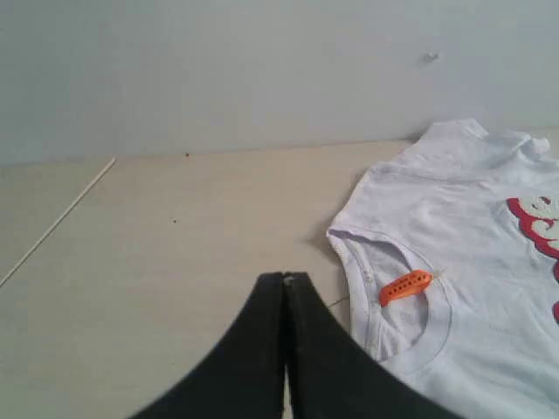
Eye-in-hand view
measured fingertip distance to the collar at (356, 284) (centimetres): 30.5
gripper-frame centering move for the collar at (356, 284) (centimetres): 7.3 right, 15.6 down
